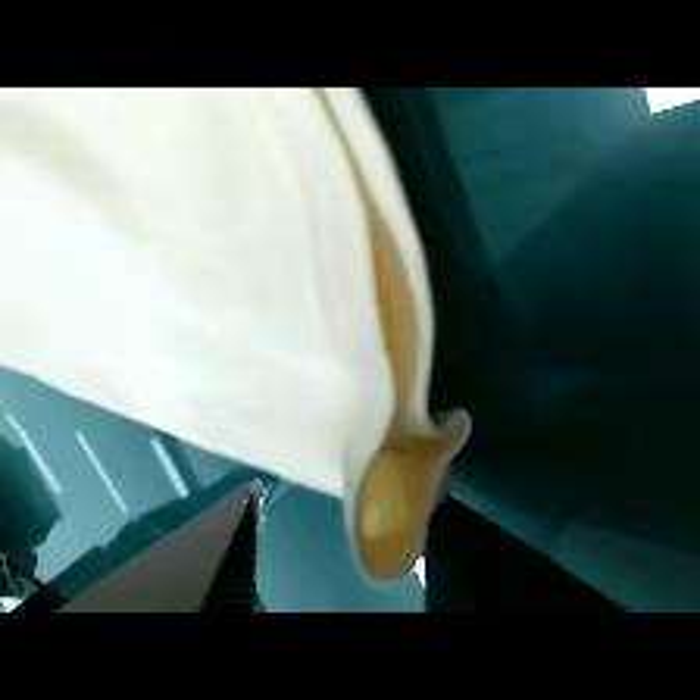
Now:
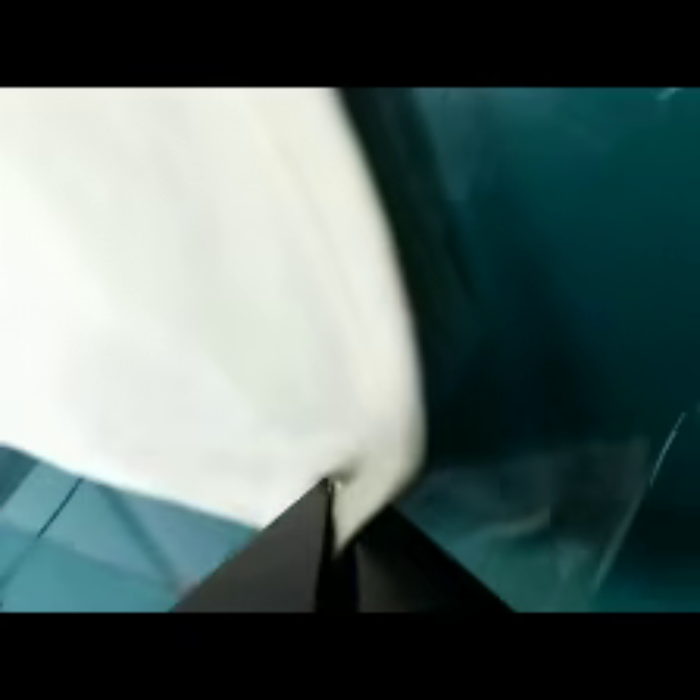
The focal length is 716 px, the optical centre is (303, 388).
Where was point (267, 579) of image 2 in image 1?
on the gripper
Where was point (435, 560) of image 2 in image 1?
on the gripper
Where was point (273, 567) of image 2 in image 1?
on the gripper
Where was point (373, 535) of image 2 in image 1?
on the gripper
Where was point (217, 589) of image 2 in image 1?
on the gripper
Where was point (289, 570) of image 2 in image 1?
on the gripper
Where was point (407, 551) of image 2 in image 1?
on the gripper
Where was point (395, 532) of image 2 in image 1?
on the gripper
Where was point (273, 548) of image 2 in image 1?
on the gripper
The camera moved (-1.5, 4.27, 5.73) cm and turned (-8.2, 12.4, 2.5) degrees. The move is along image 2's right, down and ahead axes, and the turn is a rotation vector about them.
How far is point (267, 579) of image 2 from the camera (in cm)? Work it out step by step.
Match in image 1: it moves with the camera, so can't triangulate
Depth ≈ 11.4 cm
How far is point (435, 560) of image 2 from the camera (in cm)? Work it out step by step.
Match in image 1: it moves with the camera, so can't triangulate
Depth ≈ 12.0 cm
